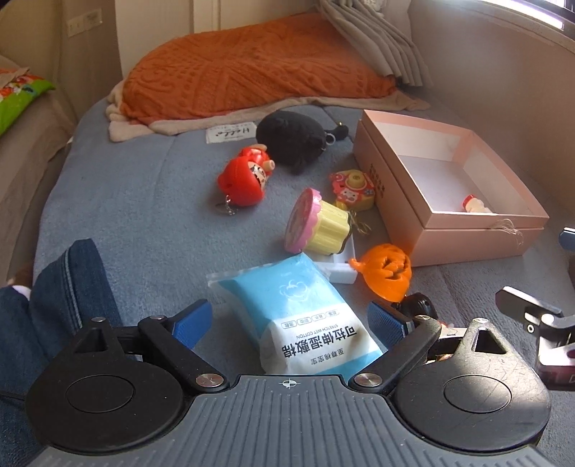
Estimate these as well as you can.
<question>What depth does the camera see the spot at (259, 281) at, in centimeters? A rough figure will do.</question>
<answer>16 cm</answer>
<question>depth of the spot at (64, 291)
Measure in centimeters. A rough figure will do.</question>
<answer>16 cm</answer>
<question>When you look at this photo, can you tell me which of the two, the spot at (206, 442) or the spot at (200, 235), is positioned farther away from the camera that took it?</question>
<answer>the spot at (200, 235)</answer>
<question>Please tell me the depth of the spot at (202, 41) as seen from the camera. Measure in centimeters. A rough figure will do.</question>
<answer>51 cm</answer>
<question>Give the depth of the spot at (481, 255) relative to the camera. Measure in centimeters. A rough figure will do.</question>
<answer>23 cm</answer>
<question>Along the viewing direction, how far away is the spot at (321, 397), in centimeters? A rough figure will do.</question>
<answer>5 cm</answer>
